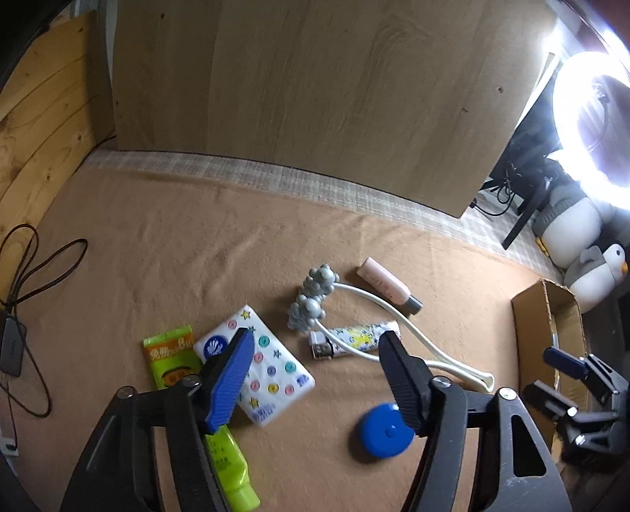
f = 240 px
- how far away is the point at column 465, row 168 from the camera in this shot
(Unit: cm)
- 26 centimeters
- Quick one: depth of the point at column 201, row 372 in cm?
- 8 centimeters
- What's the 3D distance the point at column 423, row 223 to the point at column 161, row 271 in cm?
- 32 centimeters
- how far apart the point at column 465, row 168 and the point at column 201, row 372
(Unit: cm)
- 36 centimeters
